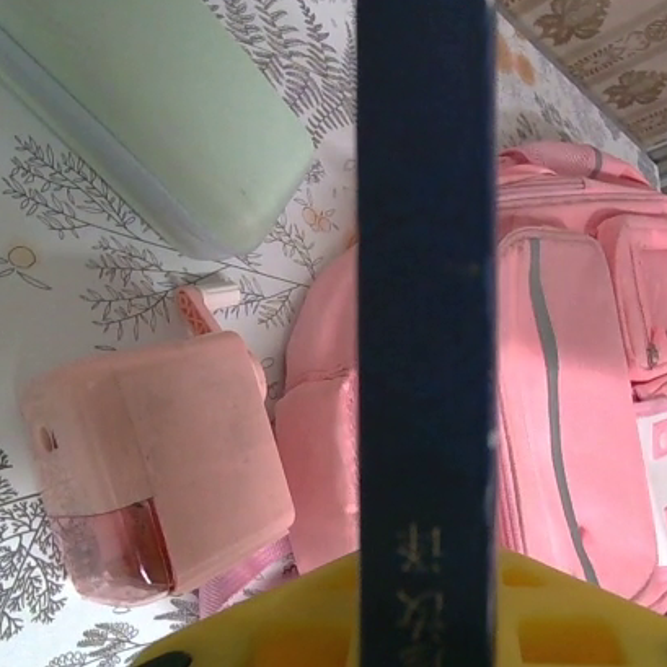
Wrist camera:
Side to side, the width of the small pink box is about 75 mm.
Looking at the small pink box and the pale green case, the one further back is the pale green case.
